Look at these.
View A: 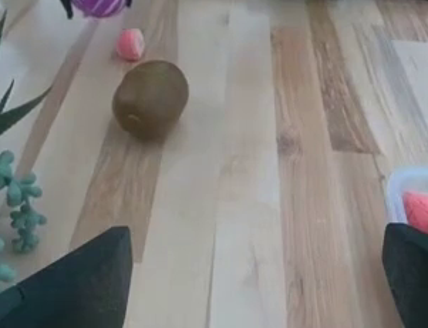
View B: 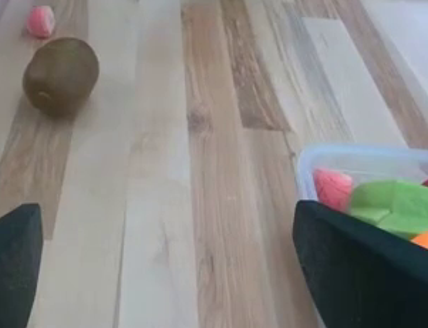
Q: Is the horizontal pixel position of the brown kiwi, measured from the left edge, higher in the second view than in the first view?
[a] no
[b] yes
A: a
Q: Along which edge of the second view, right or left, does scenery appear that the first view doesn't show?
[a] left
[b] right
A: b
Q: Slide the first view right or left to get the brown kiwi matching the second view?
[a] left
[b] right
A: a
